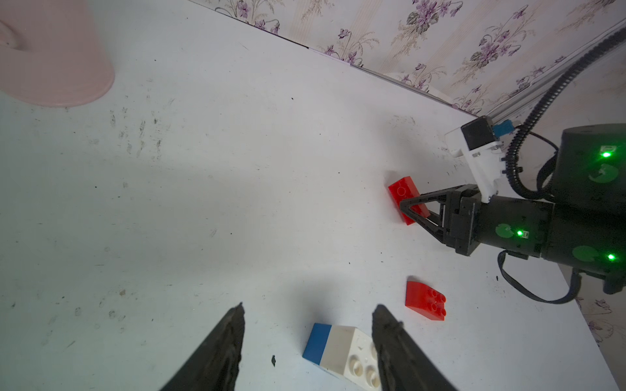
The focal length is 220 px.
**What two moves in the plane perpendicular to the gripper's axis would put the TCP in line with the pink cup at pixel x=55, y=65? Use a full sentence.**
Aligning the claw with the pink cup at pixel x=55, y=65 in the gripper's frame takes 21.8cm left and 9.5cm up.

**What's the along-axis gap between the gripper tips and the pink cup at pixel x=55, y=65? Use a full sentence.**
Along where the gripper points, the separation between its tips and the pink cup at pixel x=55, y=65 is 15.2cm.

